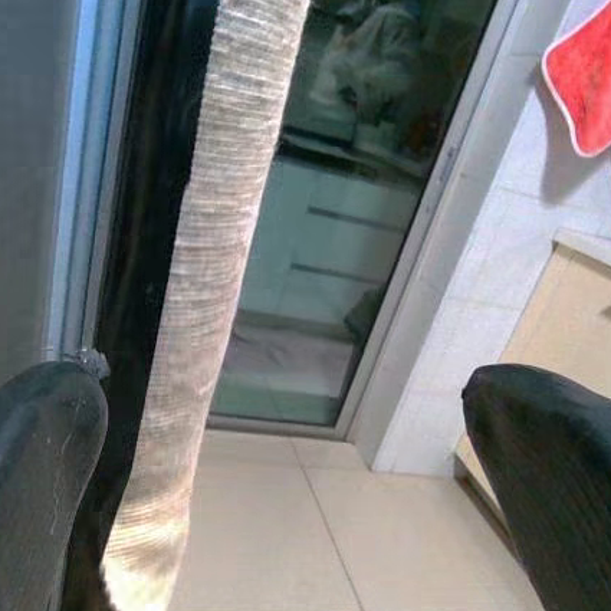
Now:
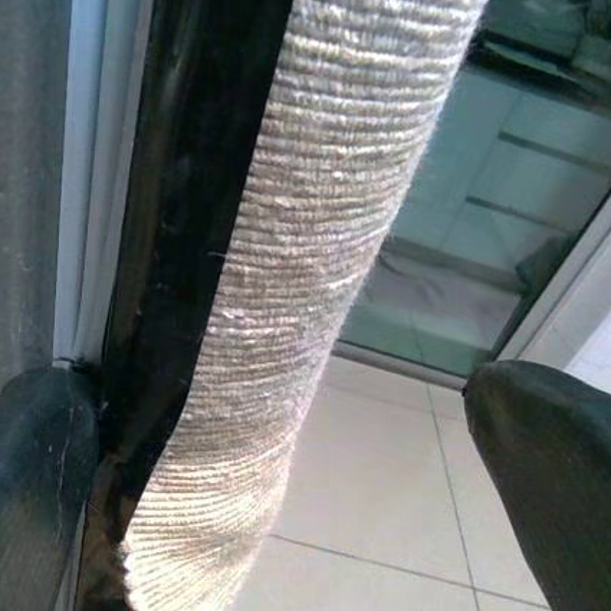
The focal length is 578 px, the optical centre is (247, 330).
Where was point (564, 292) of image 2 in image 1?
[386, 334]
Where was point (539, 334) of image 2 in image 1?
[375, 374]
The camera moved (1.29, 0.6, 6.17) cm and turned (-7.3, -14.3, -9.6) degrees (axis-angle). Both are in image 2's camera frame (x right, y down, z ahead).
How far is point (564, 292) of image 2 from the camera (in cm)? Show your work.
In image 1: (386, 334)
Lens distortion: small
With the camera's turn undone = (386, 334) rotated by (7.3, 14.3, 9.6) degrees = (556, 295)
Shift in x = 556 - 564 = -8 px, too small to triangulate
Estimated depth ≈ 118.3 cm
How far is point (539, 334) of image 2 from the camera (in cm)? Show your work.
In image 1: (375, 374)
Lens distortion: small
With the camera's turn undone = (375, 374) rotated by (7.3, 14.3, 9.6) degrees = (533, 336)
Shift in x = 533 - 539 = -6 px, too small to triangulate
Estimated depth ≈ 123.5 cm
